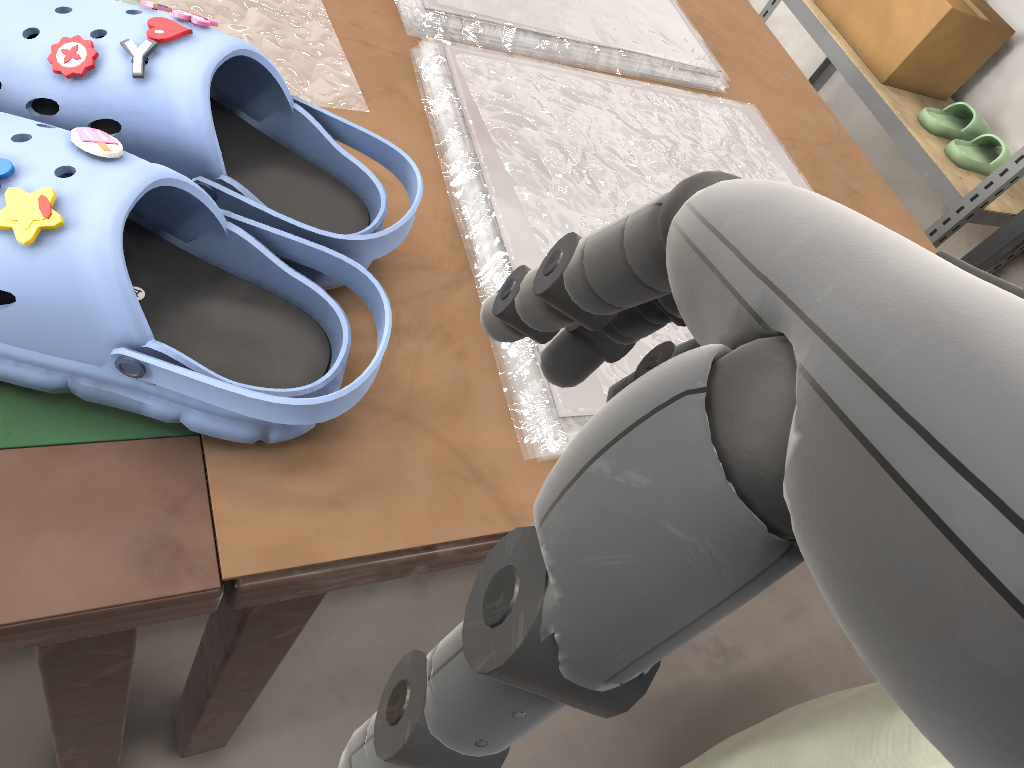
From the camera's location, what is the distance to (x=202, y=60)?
0.440 m

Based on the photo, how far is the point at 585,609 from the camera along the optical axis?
0.316ft

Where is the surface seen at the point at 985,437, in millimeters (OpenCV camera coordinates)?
(39, 4, 61)

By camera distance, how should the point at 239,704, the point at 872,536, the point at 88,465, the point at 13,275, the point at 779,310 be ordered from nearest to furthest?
the point at 872,536
the point at 779,310
the point at 13,275
the point at 88,465
the point at 239,704

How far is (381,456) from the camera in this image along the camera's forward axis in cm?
47.1

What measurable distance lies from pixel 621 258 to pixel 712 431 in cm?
6.9

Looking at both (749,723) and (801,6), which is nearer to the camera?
(749,723)

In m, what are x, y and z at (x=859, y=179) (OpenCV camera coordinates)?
(0.485, -0.285, 1.040)

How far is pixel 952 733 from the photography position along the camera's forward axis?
63mm

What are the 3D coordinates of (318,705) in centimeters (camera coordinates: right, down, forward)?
(-28.0, 46.5, 107.8)

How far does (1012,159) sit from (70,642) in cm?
191.1

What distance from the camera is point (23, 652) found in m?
0.967

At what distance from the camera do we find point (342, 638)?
1145 mm

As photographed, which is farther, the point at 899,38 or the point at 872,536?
the point at 899,38

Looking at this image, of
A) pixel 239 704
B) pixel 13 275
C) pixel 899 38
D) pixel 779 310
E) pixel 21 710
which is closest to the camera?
pixel 779 310

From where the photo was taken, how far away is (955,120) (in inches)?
76.75

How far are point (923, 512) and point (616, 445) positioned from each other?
37 millimetres

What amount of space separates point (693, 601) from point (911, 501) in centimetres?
3.5

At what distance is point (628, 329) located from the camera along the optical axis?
0.658 feet

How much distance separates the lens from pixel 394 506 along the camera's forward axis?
0.456 m

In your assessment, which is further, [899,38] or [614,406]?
[899,38]

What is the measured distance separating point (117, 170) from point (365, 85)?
0.359m

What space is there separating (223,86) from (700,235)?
0.516m
